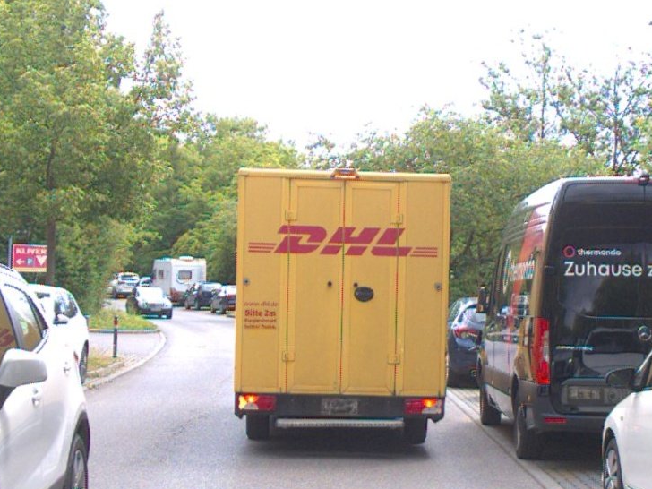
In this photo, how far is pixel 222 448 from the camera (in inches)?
576

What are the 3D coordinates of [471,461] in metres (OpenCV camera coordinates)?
(1.40, 1.99, 13.80)

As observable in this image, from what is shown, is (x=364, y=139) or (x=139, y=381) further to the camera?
(x=364, y=139)

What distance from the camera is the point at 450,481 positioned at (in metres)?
12.3

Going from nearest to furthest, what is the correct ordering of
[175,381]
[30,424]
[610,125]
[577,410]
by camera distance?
[30,424], [577,410], [175,381], [610,125]

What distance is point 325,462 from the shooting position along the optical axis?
13.6m

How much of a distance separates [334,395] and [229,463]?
1.20 meters

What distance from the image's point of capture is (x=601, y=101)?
5974 cm

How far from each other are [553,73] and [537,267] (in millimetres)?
50849

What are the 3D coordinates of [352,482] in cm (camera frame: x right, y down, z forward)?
(22, 191, 1215)

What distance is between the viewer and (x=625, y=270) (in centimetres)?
1286

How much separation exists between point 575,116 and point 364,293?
170ft

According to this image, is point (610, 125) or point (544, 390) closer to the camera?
point (544, 390)

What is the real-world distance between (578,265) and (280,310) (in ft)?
9.41

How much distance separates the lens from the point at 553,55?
213 feet

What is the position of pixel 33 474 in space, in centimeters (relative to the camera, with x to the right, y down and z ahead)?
(-146, 109, 724)

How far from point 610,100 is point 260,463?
50465mm

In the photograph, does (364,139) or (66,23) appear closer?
(66,23)

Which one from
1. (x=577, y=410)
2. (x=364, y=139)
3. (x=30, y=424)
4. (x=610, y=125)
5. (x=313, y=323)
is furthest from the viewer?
(x=610, y=125)

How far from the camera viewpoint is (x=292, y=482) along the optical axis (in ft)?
39.5

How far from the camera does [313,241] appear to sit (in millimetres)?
13828

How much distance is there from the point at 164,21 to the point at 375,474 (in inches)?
625

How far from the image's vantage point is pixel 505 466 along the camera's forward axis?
1347 cm
